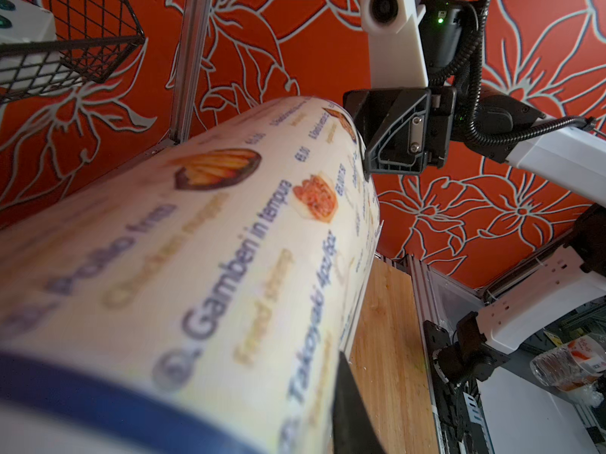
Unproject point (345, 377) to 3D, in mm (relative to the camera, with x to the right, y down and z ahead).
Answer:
(13, 43, 79)

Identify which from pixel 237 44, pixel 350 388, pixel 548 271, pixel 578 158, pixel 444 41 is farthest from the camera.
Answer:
pixel 237 44

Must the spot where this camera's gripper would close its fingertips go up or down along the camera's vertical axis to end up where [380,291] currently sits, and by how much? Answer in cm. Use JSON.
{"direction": "down", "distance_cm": 9.9}

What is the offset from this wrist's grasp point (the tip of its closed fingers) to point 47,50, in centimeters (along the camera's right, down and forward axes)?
(-15.4, -14.4, 5.8)

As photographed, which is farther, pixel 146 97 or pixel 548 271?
pixel 146 97

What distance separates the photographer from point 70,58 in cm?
19.1

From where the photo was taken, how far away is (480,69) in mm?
242

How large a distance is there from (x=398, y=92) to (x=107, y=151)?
0.529m

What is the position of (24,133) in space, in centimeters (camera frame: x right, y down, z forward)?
(-36.3, -11.5, 35.4)

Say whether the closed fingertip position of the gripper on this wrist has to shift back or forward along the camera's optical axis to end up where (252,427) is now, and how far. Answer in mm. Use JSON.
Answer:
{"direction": "back", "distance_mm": 43}

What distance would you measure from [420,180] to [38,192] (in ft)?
2.423

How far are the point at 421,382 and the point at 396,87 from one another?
1.688 feet

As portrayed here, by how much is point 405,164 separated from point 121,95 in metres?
0.511

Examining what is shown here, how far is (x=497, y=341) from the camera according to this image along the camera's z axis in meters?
0.428

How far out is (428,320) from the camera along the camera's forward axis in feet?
1.994

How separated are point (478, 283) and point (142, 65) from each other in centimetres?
101.3

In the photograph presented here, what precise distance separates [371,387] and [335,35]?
63.2 cm

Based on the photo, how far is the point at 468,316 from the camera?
1.621 ft

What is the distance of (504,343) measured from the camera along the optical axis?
1.399 ft

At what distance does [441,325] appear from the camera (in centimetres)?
62.9

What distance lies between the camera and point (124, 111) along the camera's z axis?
49.4 centimetres

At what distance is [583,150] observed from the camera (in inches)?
10.24

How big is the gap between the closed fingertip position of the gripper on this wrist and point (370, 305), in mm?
515

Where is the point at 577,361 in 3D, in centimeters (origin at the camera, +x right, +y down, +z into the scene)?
(68.3, 31.5, 59.8)

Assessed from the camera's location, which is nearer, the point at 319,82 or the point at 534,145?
the point at 534,145

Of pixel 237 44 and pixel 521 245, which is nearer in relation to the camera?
pixel 237 44

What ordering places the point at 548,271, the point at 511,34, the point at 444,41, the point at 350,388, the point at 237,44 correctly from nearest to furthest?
the point at 350,388 → the point at 444,41 → the point at 548,271 → the point at 511,34 → the point at 237,44
